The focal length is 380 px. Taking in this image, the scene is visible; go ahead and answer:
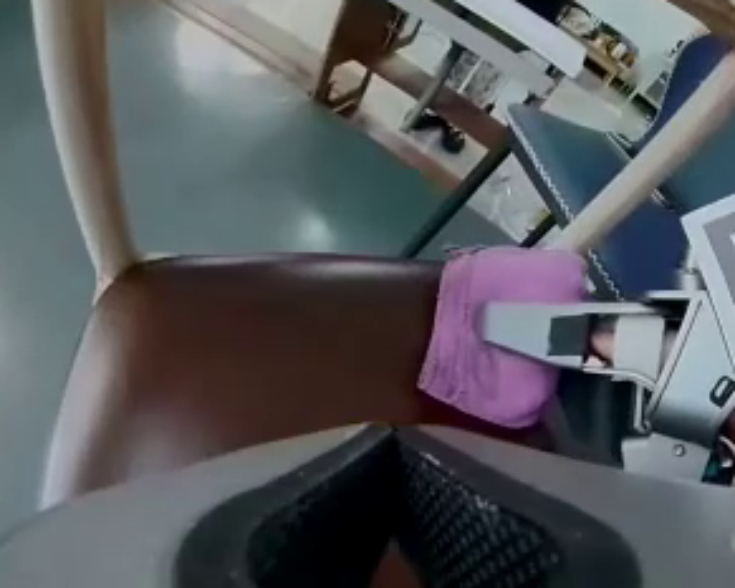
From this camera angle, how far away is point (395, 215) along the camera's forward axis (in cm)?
92.1

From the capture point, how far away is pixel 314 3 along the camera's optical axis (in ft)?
6.811

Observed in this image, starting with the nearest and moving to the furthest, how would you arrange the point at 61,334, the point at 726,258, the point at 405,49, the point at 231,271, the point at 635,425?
the point at 726,258, the point at 635,425, the point at 231,271, the point at 61,334, the point at 405,49

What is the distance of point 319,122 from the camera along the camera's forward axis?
1.027 meters

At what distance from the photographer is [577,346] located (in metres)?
0.160

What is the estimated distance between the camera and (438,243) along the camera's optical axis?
924mm

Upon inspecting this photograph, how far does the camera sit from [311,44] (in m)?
1.591

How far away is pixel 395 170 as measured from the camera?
3.343 feet

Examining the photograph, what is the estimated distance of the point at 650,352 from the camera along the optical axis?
0.139 m

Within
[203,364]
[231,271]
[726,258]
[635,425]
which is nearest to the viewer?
[726,258]

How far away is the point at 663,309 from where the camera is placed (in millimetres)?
135

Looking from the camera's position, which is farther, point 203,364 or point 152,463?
point 203,364

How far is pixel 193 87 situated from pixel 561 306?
1135 millimetres

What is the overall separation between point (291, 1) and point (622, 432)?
107.57 inches

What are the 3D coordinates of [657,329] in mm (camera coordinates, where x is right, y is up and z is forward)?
(121, -18, 137)

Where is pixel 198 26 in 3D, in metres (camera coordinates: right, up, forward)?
(-0.633, 0.959, 1.131)

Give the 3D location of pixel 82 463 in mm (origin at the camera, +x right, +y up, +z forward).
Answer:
(-132, -81, 151)

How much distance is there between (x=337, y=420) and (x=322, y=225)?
26.11 inches

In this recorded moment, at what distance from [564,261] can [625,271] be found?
230 millimetres

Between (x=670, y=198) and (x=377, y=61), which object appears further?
(x=377, y=61)

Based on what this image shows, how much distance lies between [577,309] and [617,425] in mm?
79

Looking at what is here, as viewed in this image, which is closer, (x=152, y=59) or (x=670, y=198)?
(x=670, y=198)

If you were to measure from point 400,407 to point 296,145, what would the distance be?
87.7cm
